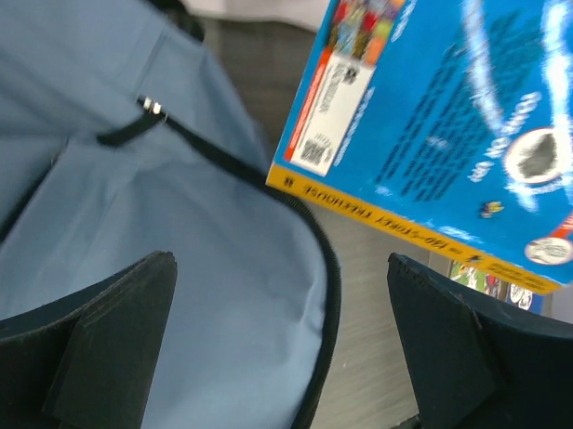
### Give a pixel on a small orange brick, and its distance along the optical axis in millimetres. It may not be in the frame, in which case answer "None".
None

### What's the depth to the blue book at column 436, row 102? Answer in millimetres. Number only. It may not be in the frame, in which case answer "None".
183

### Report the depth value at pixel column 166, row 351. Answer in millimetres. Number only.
229

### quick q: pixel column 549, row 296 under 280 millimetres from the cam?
no

